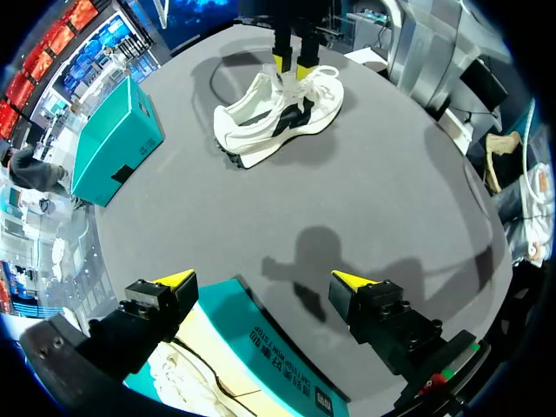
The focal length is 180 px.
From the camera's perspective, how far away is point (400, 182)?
0.948 feet

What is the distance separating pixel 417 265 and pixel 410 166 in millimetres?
197

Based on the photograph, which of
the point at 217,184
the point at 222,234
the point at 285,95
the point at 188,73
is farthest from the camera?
the point at 188,73

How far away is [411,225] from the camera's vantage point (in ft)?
0.873

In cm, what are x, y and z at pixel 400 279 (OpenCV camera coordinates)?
(22.3, 12.4, 24.7)

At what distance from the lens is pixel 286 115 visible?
0.273 meters

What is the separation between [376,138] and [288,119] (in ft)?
0.633

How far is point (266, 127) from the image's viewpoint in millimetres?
273

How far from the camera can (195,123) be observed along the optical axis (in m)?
0.405

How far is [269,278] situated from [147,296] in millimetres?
248

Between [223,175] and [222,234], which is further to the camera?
[223,175]

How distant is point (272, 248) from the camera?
0.298 meters

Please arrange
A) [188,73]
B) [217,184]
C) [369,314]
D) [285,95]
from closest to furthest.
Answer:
[369,314], [285,95], [217,184], [188,73]

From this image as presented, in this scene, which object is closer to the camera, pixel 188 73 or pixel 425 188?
pixel 425 188

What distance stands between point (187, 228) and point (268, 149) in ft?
0.716

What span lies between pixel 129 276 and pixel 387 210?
1.899 ft

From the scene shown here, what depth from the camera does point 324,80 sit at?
11.85 inches

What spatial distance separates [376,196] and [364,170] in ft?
0.177

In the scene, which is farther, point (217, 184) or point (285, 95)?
point (217, 184)

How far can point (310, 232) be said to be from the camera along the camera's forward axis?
0.295 m

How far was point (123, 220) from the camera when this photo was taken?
1.212 feet

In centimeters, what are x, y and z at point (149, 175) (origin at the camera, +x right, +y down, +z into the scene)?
(-31.1, -8.2, 38.7)

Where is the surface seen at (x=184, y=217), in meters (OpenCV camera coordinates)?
(-0.176, 0.019, 0.339)
